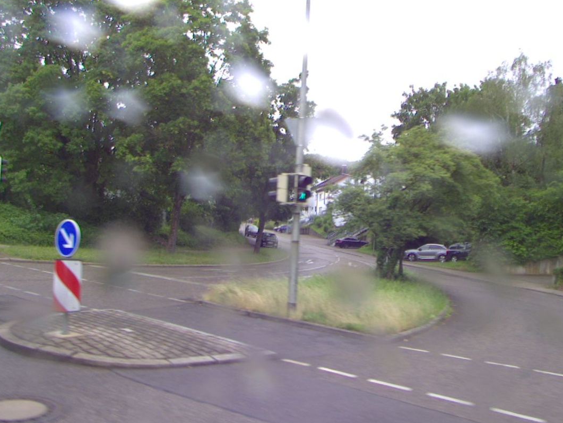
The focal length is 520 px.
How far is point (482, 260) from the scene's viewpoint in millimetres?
35530

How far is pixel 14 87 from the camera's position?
79.4ft

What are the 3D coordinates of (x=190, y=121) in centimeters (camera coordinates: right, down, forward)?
(-398, -376, 2355)

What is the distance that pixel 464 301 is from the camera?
19.0 meters

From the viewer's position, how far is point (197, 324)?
8845 mm

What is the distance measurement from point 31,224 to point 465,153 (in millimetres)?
18767

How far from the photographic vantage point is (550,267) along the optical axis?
34046 mm

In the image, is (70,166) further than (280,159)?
No

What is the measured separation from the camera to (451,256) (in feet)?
136

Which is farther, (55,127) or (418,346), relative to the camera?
(55,127)

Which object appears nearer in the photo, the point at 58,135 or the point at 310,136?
the point at 310,136

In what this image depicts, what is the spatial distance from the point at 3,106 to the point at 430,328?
825 inches

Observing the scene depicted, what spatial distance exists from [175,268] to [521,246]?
24.1m

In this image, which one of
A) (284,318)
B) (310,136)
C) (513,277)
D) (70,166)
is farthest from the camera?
(513,277)

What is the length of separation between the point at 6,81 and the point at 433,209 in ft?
74.9

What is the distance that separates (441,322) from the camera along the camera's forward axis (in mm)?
12576

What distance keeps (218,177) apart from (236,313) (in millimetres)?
16124

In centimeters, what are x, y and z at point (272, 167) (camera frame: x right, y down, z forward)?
(-59, -273, 3498)

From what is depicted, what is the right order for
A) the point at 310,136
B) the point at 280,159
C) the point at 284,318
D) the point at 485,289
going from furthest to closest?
the point at 280,159 > the point at 485,289 > the point at 310,136 > the point at 284,318

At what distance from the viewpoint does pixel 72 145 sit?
81.7 ft

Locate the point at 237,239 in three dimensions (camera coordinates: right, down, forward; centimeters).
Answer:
(-384, 249, 4665)

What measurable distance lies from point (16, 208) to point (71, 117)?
4.88 meters

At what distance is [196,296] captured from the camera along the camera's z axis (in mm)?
11952
